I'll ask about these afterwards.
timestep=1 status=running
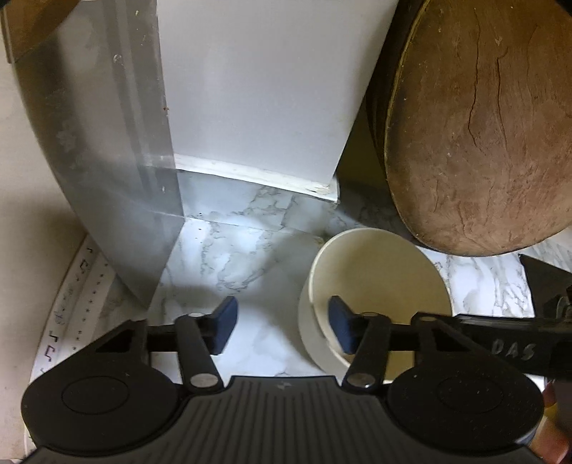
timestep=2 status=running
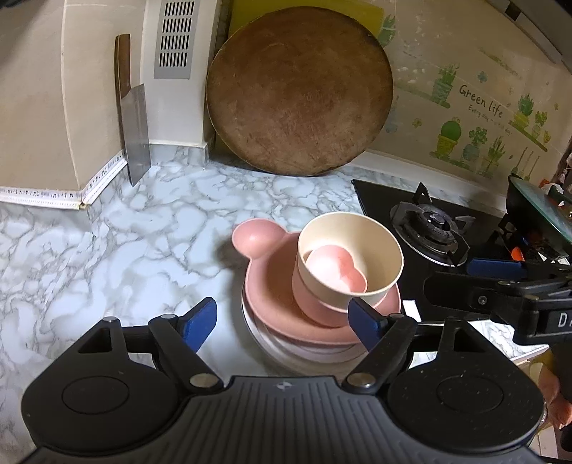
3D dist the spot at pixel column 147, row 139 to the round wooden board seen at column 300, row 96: 0.336 m
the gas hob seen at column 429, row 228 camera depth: 0.480 m
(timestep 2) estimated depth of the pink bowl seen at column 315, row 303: 0.269 m
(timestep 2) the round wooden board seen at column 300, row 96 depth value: 0.473 m
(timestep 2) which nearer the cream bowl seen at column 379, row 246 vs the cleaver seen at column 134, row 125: the cream bowl
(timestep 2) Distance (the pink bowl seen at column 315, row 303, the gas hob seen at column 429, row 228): 0.346 m
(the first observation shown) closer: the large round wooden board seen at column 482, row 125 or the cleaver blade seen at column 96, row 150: the cleaver blade
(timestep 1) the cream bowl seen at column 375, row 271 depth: 0.206 m
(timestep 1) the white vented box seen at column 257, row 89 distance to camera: 0.151 m
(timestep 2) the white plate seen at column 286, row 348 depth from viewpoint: 0.271 m
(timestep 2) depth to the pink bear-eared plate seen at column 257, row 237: 0.366 m
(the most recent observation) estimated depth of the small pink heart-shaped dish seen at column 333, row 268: 0.308 m
